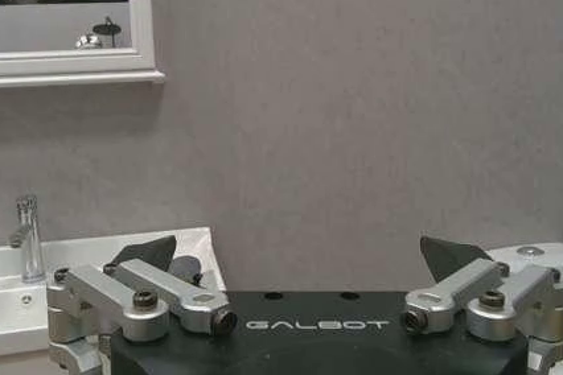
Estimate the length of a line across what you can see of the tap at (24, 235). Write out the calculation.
True size ≈ 19.6 cm
Endpoints: (20, 197), (30, 282)
Apparent size = √((30 - 20)² + (282 - 197)²) = 86 px
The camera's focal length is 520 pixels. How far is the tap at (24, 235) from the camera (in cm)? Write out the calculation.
Distance = focal length × true size / apparent size = 520 × 19.6 / 86 = 118.5 cm
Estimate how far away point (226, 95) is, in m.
1.32
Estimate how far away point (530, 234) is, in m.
1.48
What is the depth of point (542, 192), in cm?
149.0
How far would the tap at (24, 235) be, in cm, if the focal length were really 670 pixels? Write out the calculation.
Distance = focal length × true size / apparent size = 670 × 19.6 / 86 = 152.7 cm
